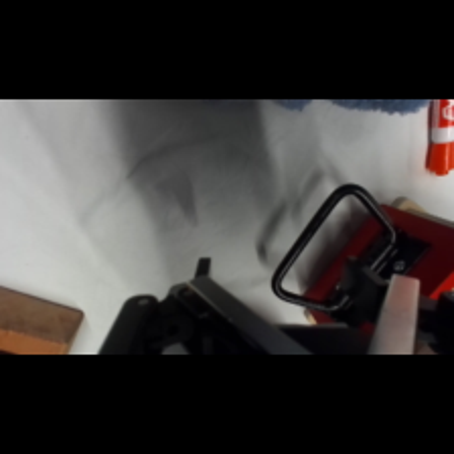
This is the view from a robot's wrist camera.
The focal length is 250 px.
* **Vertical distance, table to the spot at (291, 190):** 0.0cm
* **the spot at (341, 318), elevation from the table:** 5.5cm
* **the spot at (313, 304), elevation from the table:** 5.0cm
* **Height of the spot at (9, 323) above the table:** 3.2cm
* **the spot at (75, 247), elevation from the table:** 0.0cm
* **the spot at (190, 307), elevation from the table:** 12.5cm
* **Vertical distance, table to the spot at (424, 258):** 7.6cm
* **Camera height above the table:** 20.8cm
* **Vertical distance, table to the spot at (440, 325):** 13.9cm
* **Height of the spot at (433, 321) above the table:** 13.7cm
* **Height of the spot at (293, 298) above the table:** 4.7cm
